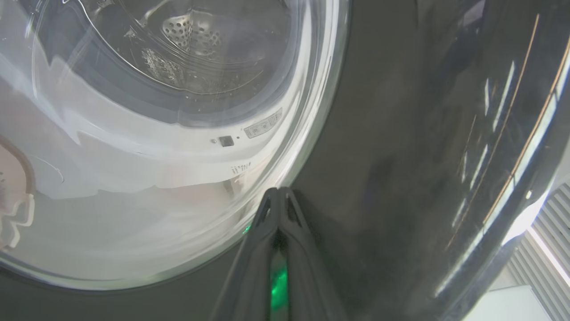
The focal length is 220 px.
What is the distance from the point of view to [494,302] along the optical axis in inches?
57.26

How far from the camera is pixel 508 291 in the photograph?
4.916ft
